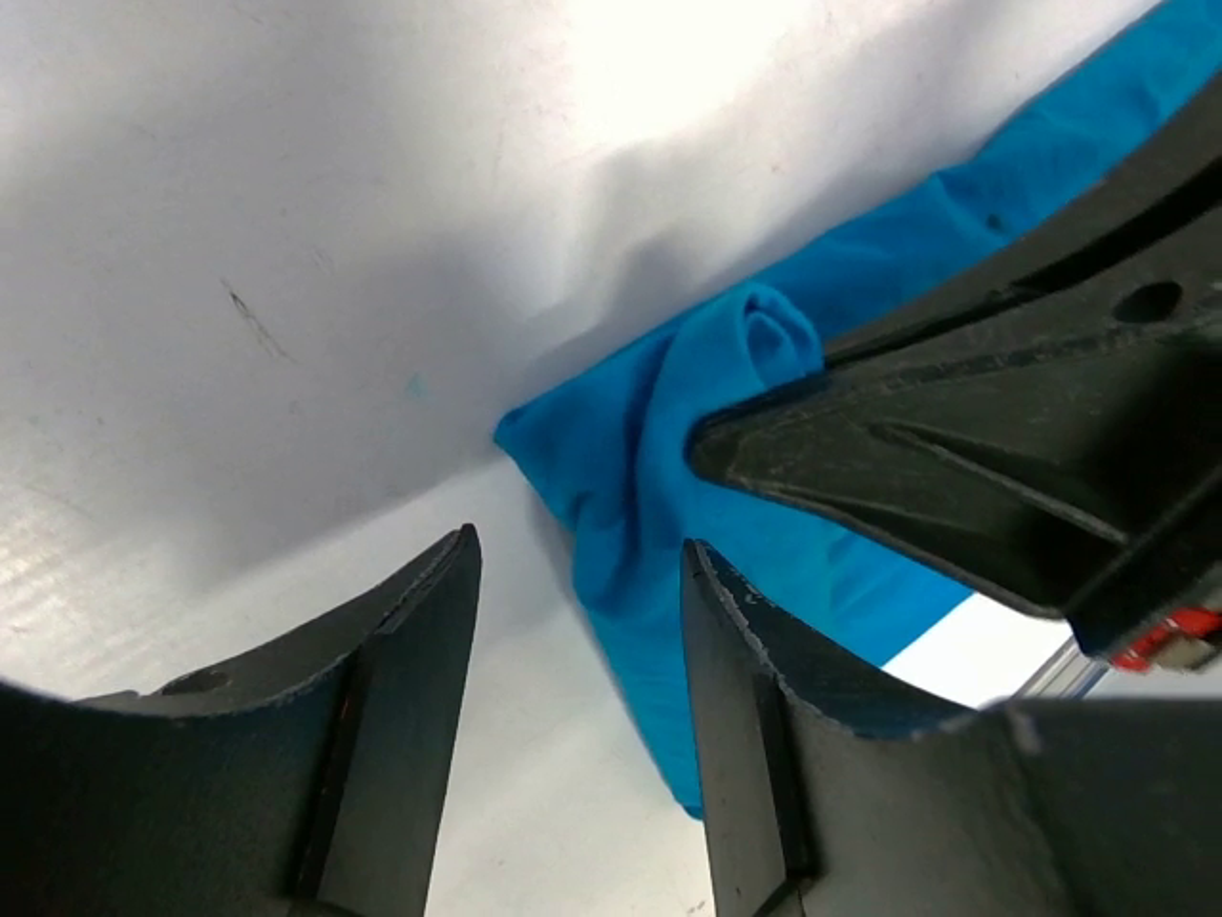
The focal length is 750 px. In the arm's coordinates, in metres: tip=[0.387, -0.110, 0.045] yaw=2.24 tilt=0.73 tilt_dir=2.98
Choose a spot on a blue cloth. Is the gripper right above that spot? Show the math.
Blue cloth: at (596, 444)
Spot straight below the gripper: (502, 488)
Offset right in the picture ≈ 0.018 m
Offset up in the picture ≈ 0.011 m
Picture right, in the arm's axes = (cos(yaw), sin(yaw)) = (cos(2.24), sin(2.24)) = (-0.620, 0.784)
Picture up, in the arm's axes = (-sin(yaw), cos(yaw)) = (-0.784, -0.620)
Move = offset right × picture right + offset up × picture up = 0.018 × (-0.620, 0.784) + 0.011 × (-0.784, -0.620) = (-0.020, 0.007) m
Target = tip + move = (0.387, -0.110) + (-0.020, 0.007) = (0.367, -0.103) m
Length of the move = √((-0.020)² + 0.007²) = 0.021 m
Lined up (within 0.02 m)? 0.021 ≥ 0.02, so no
